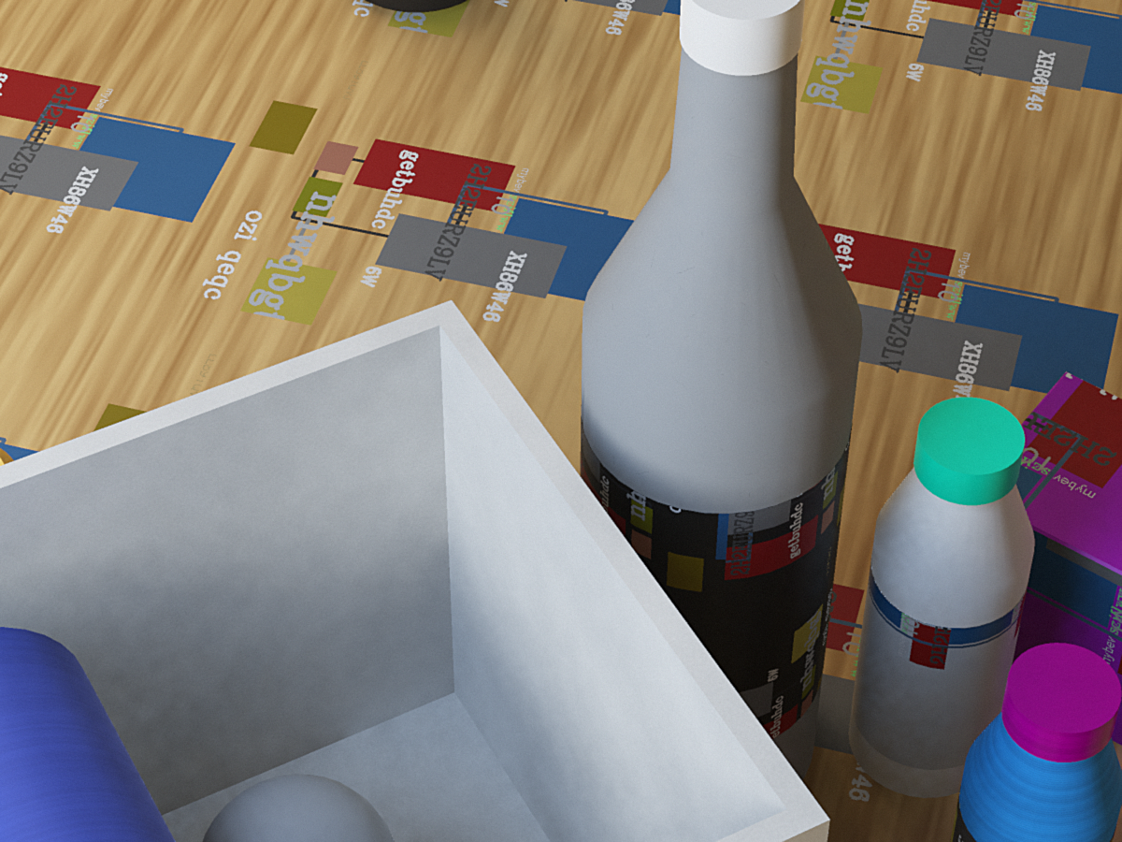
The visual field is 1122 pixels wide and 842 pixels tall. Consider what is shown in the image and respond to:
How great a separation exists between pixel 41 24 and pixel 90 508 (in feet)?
1.41

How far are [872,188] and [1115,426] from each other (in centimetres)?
21.8

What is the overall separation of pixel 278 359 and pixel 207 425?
24.9 centimetres

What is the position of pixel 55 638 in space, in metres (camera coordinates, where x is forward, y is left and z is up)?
(0.778, 0.142, -0.061)

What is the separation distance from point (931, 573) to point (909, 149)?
0.32 meters

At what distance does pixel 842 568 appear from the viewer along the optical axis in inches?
36.66

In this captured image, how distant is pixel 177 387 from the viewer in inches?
38.90

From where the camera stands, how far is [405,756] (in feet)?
2.87

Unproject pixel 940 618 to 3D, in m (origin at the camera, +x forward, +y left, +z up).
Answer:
(0.803, -0.110, -0.058)

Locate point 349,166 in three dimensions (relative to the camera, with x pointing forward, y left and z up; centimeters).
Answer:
(107.0, 8.2, 9.9)

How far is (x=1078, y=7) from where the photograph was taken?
1138 millimetres

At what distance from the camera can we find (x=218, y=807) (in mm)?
860

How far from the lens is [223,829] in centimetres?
75.4

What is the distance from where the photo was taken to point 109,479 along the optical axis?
0.74 metres

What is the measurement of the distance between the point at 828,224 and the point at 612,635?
35.7cm

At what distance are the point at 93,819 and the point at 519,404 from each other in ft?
0.52

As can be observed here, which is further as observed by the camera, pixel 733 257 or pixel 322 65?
pixel 322 65

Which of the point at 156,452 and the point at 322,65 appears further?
the point at 322,65

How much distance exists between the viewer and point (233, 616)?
81.0 centimetres

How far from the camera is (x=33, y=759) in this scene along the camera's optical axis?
2.287ft

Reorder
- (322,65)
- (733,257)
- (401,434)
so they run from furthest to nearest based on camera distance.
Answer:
(322,65) → (401,434) → (733,257)

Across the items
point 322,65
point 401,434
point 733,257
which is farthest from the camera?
point 322,65
